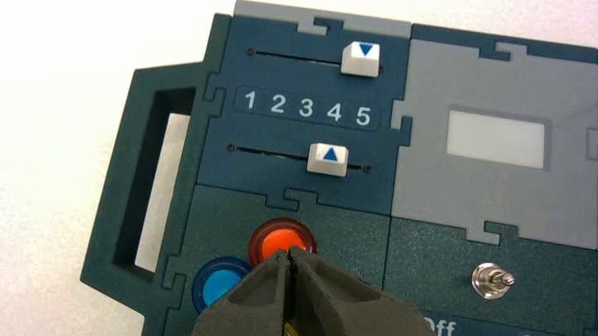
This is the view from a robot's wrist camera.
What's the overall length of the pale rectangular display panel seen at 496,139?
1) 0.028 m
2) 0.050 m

2) 0.050 m

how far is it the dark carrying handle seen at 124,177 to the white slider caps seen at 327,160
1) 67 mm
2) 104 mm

2) 104 mm

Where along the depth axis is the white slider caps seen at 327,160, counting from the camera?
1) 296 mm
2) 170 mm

2) 170 mm

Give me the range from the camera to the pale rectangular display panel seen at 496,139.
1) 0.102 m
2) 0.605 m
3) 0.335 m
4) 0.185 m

4) 0.185 m

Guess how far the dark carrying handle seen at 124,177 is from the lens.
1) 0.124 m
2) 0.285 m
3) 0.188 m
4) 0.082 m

3) 0.188 m

